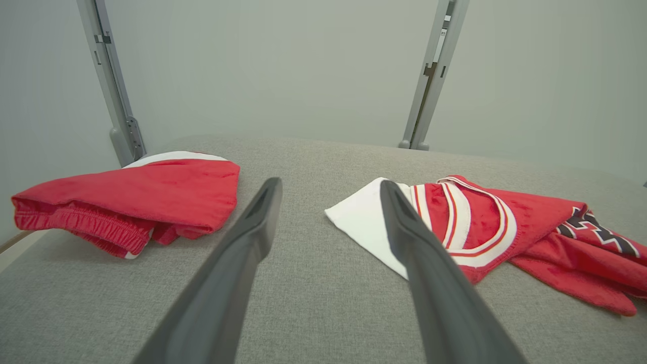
Please compute the straight-line distance between the spot at pixel [323, 166] and the red garment at [131, 197]. The segment joining the spot at pixel [323, 166] and the red garment at [131, 197] has a length of 25.8 centimetres.
For this image, is the red garment at [131, 197] less than 60 centimetres away from the camera? Yes.
As seen in the photo, which lies farther from the camera: the spot at pixel [139, 236] or the spot at pixel [104, 90]? Between the spot at pixel [139, 236] and the spot at pixel [104, 90], the object deeper in the scene is the spot at pixel [104, 90].
Estimate depth: the spot at pixel [349, 63]. From the viewpoint of this photo, the spot at pixel [349, 63] is 76.7 centimetres away.
Depth estimate for the spot at pixel [389, 200], please. The camera sees the spot at pixel [389, 200] at a depth of 9.4 centimetres.
